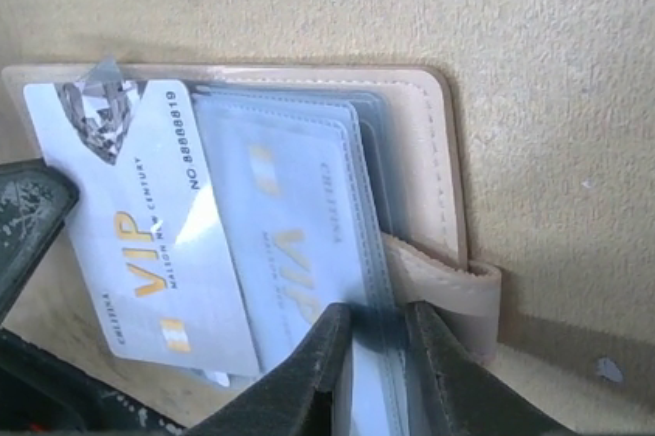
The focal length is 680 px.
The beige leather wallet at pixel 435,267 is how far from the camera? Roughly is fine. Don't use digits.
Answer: One hundred thirty-four millimetres.
